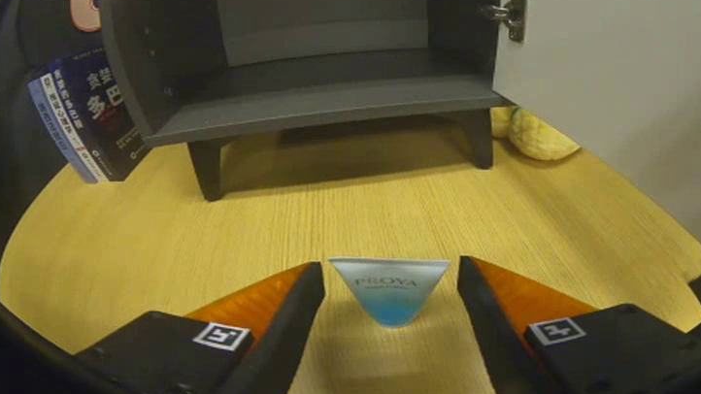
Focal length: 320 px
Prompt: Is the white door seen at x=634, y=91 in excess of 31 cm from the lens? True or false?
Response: false

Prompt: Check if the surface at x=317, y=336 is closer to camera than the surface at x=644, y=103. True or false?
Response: false

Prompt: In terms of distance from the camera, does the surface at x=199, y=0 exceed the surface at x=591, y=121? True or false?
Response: true

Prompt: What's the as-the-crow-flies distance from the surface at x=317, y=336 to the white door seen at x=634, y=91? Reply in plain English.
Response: The distance separating the surface at x=317, y=336 and the white door seen at x=634, y=91 is roughly 28.7 cm.

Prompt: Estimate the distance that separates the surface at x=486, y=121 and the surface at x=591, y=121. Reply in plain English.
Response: As the crow flies, the surface at x=486, y=121 to the surface at x=591, y=121 is 15.9 cm.

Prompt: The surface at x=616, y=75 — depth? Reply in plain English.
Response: From the viewpoint of this photo, the surface at x=616, y=75 is 13.7 cm away.

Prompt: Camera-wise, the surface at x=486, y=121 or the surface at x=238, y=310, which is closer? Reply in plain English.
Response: Checking the surface at x=486, y=121 against the surface at x=238, y=310, the one with less depth is the surface at x=238, y=310.

